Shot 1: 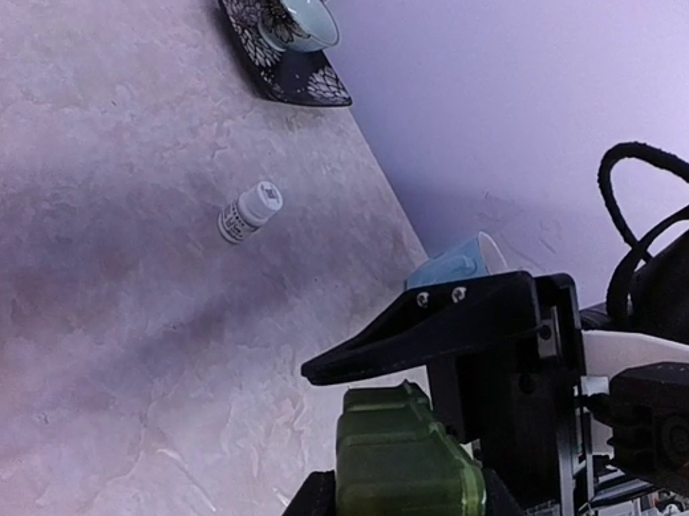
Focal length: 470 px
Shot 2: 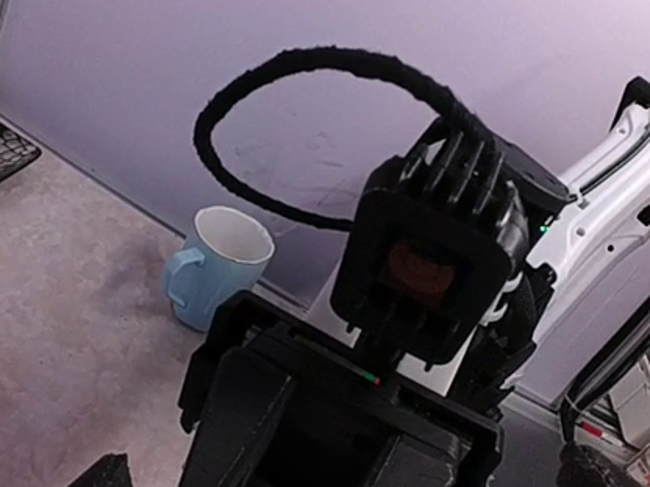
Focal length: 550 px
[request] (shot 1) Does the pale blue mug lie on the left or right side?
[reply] right
